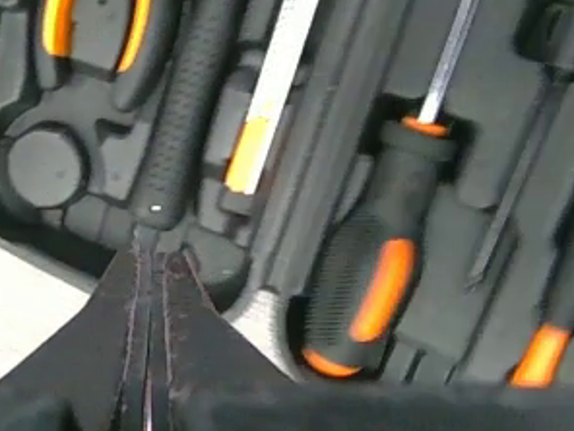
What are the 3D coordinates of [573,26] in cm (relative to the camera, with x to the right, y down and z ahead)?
(9.5, -6.4, 27.0)

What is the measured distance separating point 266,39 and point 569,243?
125 millimetres

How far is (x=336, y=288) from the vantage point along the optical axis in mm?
289

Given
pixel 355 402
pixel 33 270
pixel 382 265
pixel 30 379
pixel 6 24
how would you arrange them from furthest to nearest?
pixel 33 270, pixel 6 24, pixel 382 265, pixel 30 379, pixel 355 402

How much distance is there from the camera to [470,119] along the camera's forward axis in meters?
0.278

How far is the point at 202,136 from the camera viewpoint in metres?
0.299

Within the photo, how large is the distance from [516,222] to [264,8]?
0.384ft

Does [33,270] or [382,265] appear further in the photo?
[33,270]

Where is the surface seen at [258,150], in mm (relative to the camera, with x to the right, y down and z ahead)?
(-11, -25, 292)

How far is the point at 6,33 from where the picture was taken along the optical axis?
306 mm

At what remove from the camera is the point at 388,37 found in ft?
0.919

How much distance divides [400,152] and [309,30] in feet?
0.183

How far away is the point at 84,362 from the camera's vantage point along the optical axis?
8.7 centimetres

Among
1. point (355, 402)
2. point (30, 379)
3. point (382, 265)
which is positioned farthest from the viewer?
point (382, 265)

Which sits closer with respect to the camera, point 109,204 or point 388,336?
point 388,336

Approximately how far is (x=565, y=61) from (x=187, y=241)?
0.155 meters

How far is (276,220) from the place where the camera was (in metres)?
0.297

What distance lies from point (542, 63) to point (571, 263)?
68mm

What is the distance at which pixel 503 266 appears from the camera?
27.8 cm

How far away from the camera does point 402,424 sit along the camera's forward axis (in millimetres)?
35

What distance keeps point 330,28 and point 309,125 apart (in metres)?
0.036

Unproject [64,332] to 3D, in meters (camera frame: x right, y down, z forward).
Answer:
(-0.028, 0.015, 0.095)

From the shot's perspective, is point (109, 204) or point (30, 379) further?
point (109, 204)
